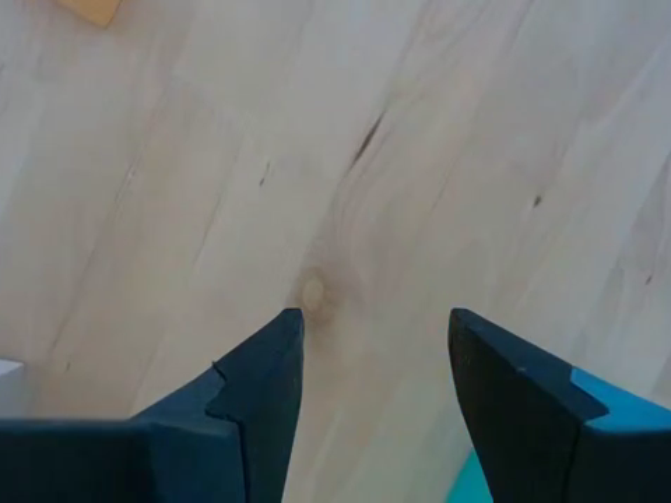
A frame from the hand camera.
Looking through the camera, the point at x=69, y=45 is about 20.7 centimetres away.
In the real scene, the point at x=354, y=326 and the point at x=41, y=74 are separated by 18.8 centimetres, point to point.
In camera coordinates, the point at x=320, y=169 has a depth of 21.9 centimetres.
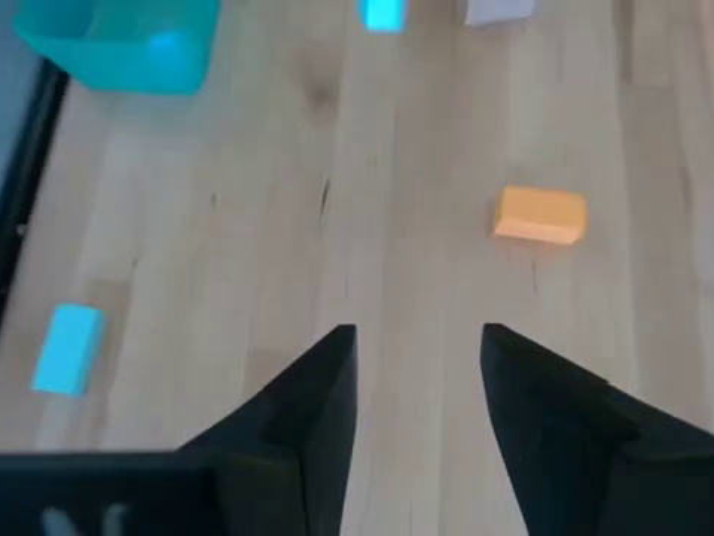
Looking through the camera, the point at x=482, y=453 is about 33.1 centimetres away.
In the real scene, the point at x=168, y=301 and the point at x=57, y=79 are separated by 22.2 centimetres, point to point.
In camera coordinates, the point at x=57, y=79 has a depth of 41.6 centimetres.
